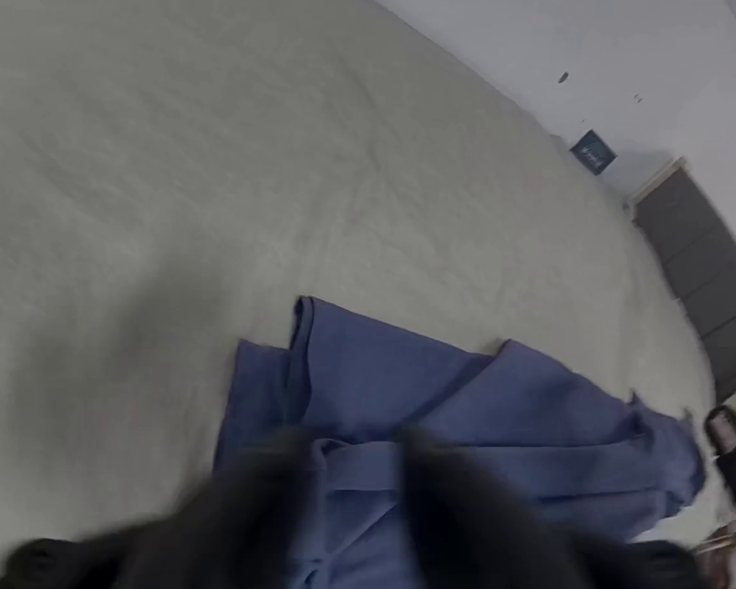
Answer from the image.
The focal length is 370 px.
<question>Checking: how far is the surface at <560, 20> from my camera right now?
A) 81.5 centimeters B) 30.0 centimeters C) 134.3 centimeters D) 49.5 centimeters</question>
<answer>A</answer>
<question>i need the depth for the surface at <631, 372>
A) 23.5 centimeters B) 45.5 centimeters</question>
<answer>B</answer>
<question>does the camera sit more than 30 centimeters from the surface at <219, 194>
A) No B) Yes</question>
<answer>A</answer>
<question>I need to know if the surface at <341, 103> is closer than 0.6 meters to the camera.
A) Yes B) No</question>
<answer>A</answer>
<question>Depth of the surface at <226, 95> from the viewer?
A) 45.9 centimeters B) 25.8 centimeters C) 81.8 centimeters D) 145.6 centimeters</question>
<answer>B</answer>
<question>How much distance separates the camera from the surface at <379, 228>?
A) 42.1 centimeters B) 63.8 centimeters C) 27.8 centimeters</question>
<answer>C</answer>
